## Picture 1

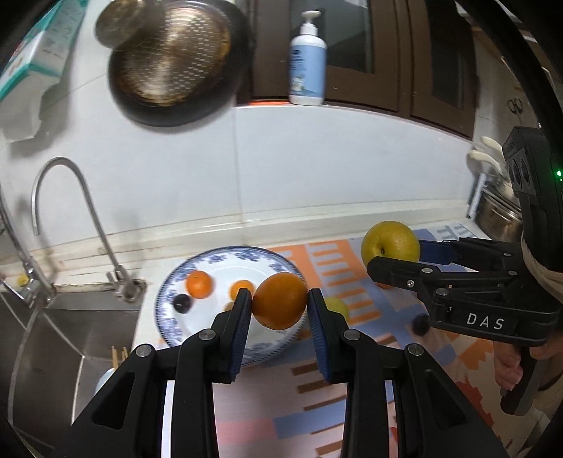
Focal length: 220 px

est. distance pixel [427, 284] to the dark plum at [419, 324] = 19cm
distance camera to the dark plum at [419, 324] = 23cm
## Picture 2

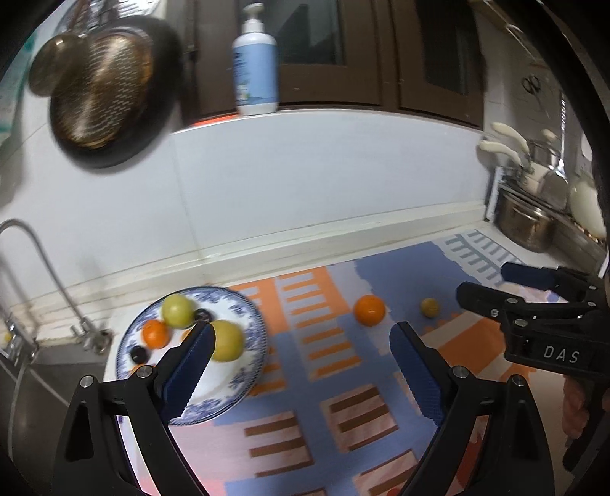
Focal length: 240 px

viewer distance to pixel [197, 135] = 26cm
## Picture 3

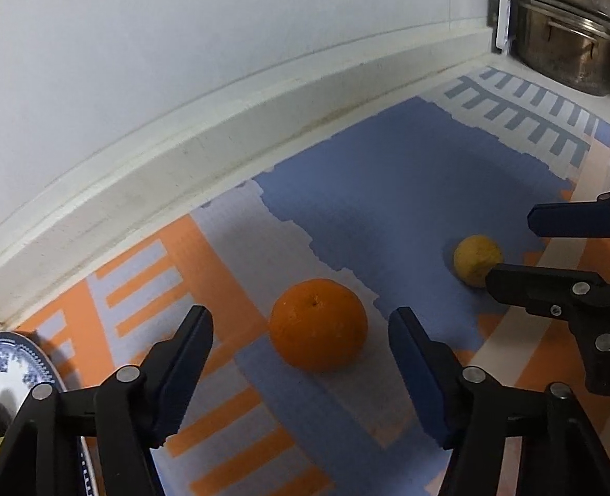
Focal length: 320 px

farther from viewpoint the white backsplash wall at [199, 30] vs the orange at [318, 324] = The white backsplash wall
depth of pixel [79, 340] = 15cm
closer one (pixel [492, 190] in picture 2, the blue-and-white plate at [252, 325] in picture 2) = The blue-and-white plate at [252, 325] in picture 2
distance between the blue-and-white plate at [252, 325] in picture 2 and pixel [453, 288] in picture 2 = 31cm
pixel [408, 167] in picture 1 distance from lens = 40cm
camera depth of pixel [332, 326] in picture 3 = 12cm
